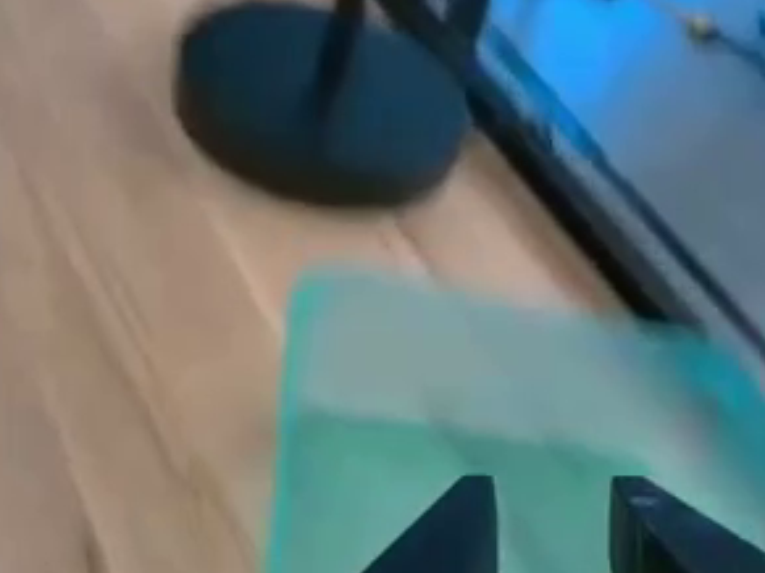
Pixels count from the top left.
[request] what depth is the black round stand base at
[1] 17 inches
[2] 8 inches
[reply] 1
